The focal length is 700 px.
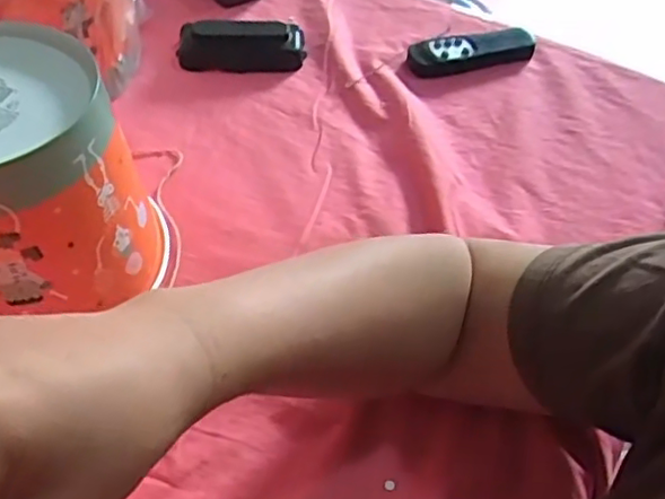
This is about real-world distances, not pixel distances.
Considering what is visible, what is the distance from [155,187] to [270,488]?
242 mm

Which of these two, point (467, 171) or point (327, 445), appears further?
point (467, 171)

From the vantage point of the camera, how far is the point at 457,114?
578mm

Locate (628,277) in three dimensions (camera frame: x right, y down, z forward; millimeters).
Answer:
(128, 12, 301)

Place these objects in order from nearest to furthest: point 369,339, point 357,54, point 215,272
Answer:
point 369,339 → point 215,272 → point 357,54

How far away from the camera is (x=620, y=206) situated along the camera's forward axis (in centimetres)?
51.4

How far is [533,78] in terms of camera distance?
0.610m

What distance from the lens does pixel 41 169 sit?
0.348 m

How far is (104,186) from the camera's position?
378 mm

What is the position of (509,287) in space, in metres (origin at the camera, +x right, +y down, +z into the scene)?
(0.091, 0.019, 0.357)

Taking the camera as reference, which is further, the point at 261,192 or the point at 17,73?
the point at 261,192

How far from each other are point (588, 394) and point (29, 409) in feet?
0.784

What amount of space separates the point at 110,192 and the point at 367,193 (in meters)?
0.187

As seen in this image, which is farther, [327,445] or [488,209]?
[488,209]

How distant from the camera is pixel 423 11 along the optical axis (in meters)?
0.678

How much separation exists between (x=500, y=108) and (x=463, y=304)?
28.2 centimetres

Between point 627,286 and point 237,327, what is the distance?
170 mm

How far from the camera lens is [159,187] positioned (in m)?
0.503

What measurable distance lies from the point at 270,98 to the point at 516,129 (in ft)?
0.668

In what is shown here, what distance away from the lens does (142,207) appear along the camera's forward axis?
427mm

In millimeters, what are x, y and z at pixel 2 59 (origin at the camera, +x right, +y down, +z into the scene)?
(-185, -107, 393)

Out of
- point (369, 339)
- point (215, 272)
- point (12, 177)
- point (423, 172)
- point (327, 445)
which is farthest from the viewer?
point (423, 172)

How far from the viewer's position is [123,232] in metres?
0.405
